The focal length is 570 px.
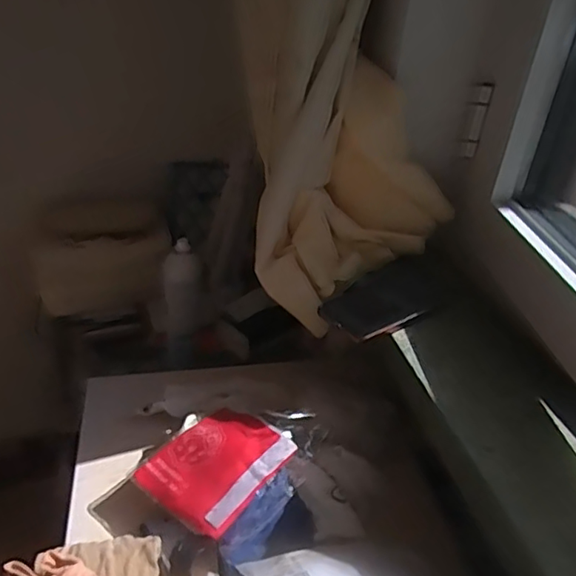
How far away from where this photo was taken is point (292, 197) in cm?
66.9

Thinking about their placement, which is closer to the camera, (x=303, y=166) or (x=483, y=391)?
(x=483, y=391)

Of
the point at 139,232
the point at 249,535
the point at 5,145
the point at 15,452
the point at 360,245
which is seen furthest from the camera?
the point at 15,452

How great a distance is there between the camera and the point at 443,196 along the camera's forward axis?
72.5cm

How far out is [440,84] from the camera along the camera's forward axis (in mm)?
677

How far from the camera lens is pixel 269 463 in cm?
58.1

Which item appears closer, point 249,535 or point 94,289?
point 249,535

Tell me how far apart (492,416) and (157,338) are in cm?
60.8

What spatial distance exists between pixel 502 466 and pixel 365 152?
0.378 metres

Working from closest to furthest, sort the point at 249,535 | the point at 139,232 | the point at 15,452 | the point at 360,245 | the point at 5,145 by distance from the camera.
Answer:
the point at 249,535
the point at 360,245
the point at 5,145
the point at 139,232
the point at 15,452

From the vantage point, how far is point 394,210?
0.707m

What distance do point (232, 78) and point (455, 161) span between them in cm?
46.1

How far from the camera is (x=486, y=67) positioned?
2.190ft

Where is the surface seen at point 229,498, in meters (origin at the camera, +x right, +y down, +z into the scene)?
(-0.058, 0.207, 0.556)

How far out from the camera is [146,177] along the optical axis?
1090 millimetres

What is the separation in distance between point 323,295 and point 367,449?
0.190 meters

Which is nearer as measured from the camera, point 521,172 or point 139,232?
point 521,172

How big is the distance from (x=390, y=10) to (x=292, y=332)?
1.699ft

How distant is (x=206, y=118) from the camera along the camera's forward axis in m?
1.035

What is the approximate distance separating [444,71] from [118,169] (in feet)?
2.067

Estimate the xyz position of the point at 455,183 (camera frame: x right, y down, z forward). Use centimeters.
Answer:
(21.5, -13.4, 72.6)

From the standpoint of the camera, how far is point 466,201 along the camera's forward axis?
72.6cm

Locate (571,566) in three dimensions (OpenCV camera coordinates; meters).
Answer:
(0.205, 0.201, 0.408)
